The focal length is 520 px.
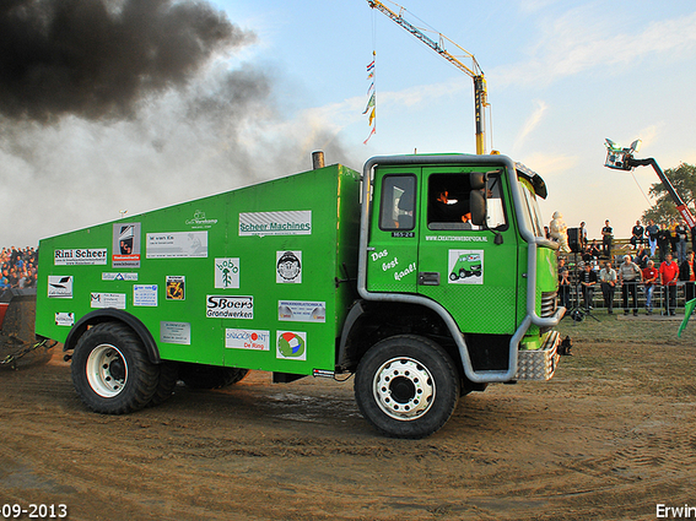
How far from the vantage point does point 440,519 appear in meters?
3.57

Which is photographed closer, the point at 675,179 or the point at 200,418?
the point at 200,418

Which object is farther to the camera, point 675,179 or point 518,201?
point 675,179

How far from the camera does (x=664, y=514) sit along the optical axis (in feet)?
11.7

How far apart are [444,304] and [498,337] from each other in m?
0.62

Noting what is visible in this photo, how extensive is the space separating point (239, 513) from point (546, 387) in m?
5.19

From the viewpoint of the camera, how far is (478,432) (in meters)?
5.46

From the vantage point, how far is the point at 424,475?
4.32m

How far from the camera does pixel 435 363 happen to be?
16.6 feet

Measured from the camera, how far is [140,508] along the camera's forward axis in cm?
379

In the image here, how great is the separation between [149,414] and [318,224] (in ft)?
10.5

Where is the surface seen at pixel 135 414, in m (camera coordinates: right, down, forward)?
(-2.55, 1.86, 6.37)

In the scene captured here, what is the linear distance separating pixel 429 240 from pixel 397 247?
0.33 m

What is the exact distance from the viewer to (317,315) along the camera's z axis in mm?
5483

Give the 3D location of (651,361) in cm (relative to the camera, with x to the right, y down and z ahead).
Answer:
(546, 181, 928)

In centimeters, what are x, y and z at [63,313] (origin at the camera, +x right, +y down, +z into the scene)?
(-372, 69, 695)

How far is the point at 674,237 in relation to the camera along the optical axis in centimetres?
2039

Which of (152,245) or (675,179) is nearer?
(152,245)

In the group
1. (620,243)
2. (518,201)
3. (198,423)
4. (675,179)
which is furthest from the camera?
(675,179)

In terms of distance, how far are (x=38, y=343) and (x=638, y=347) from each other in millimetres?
10962

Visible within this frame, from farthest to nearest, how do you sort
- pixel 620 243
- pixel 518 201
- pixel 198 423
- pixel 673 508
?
pixel 620 243 > pixel 198 423 > pixel 518 201 > pixel 673 508

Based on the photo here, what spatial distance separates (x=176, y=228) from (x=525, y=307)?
403 centimetres

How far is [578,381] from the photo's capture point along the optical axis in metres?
7.76
